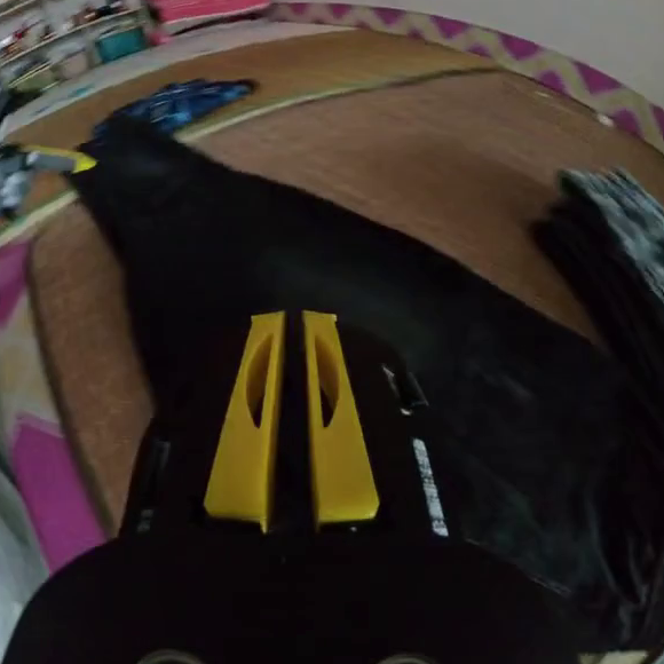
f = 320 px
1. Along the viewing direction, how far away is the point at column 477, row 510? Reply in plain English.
From the viewpoint of this photo, the point at column 477, row 510 is 247 millimeters away.
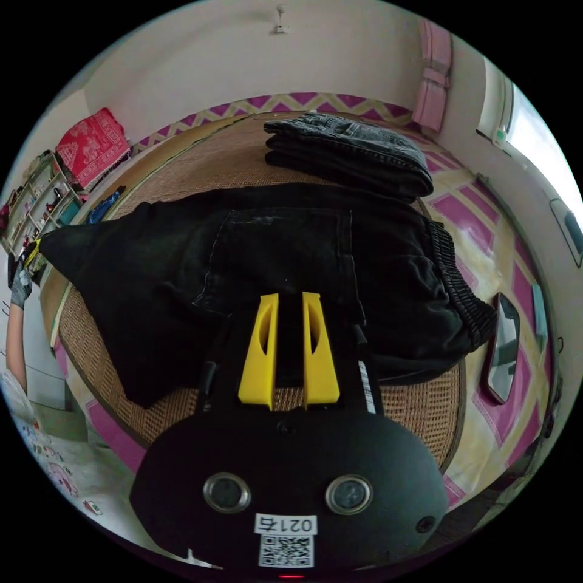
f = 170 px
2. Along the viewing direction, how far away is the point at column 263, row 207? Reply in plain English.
From the viewpoint of this photo, the point at column 263, row 207 is 294 millimeters away.
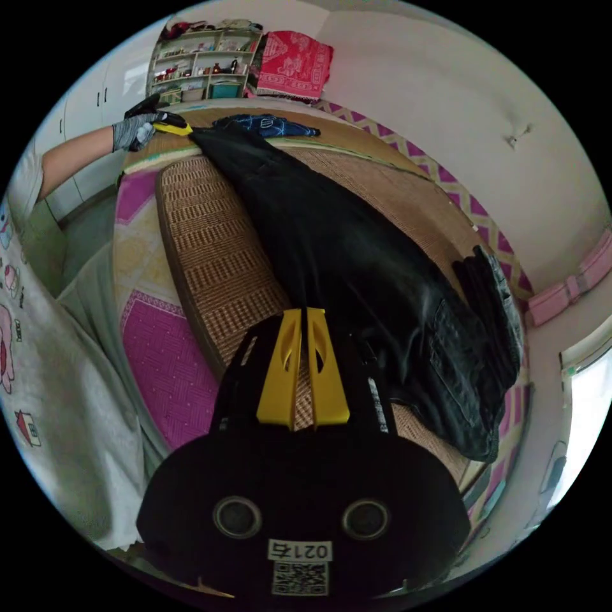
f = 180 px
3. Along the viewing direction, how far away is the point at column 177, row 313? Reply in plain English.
From the viewpoint of this photo, the point at column 177, row 313 is 219 millimeters away.
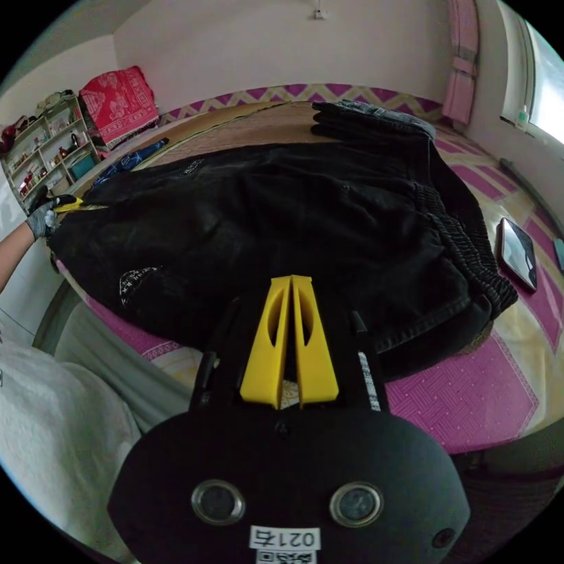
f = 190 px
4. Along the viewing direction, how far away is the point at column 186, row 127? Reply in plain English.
From the viewpoint of this photo, the point at column 186, row 127 is 1297 millimeters away.
